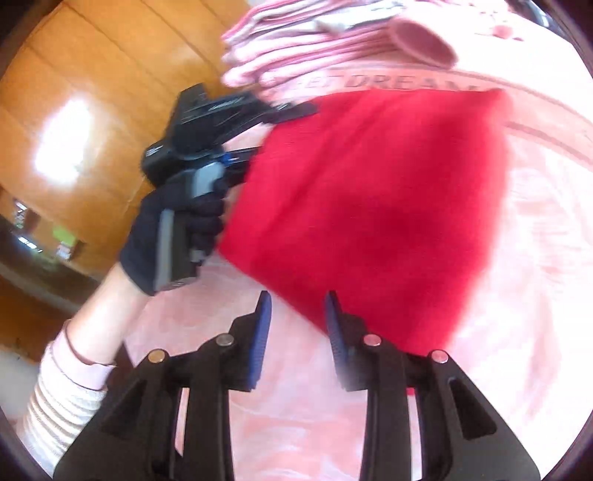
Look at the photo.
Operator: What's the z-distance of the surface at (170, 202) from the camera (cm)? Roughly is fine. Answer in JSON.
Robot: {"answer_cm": 18}
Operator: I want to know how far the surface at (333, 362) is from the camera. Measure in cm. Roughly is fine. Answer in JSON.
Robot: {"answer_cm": 15}
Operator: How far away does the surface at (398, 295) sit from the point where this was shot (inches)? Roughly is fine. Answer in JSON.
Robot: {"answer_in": 5}
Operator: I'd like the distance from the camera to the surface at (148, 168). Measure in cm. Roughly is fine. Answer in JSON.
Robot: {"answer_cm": 16}
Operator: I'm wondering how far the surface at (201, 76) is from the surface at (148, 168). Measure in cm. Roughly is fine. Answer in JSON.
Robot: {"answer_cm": 168}
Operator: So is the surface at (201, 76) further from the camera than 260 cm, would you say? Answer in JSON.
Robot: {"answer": false}
